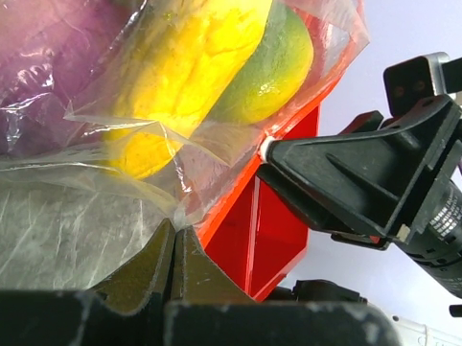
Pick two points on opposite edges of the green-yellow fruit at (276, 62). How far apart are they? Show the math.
True span ≈ 6.0 cm
Endpoints: (242, 123), (301, 20)
Span in pixels = √((301 − 242)² + (123 − 20)²) = 119 px
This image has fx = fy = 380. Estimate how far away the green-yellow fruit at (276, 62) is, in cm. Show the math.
Distance = focal length × true span ÷ span in pixels = 380 × 6.0 ÷ 119 = 19.2 cm
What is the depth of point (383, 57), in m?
0.733
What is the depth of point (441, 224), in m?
0.237
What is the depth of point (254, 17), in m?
0.155
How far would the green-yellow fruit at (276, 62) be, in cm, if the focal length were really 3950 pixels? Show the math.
Distance = focal length × true span ÷ span in pixels = 3950 × 6.0 ÷ 119 = 199.2 cm
